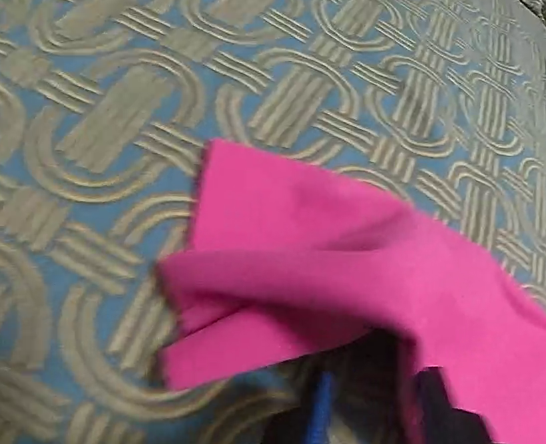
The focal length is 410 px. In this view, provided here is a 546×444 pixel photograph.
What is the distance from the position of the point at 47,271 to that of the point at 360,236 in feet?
0.413

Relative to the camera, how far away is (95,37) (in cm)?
18.8

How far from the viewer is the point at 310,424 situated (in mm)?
88

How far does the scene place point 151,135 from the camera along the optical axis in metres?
0.176

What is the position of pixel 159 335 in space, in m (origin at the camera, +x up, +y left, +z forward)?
(-0.039, 0.043, 0.142)

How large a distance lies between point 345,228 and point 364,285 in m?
0.045

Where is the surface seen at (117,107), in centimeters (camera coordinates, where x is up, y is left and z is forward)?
(5.3, 7.3, 17.6)

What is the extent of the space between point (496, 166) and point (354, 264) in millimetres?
177

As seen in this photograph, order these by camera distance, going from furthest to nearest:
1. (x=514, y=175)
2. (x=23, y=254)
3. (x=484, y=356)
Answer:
1. (x=514, y=175)
2. (x=484, y=356)
3. (x=23, y=254)

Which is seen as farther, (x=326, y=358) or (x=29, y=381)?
(x=326, y=358)

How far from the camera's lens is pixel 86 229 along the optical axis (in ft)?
0.490

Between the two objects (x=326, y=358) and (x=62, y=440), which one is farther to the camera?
(x=326, y=358)

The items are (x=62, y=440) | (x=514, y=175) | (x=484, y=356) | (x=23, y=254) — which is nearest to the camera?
(x=62, y=440)

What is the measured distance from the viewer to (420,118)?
9.54 inches

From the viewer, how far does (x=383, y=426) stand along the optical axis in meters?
0.149

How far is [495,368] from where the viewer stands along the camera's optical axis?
170 millimetres

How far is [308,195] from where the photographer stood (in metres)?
0.179

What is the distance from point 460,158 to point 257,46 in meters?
0.144

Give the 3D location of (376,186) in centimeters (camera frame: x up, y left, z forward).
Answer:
(1.9, -5.3, 20.6)

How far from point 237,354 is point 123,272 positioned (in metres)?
0.053

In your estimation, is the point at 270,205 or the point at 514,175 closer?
the point at 270,205

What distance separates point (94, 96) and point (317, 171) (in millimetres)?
112

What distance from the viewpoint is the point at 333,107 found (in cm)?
22.1
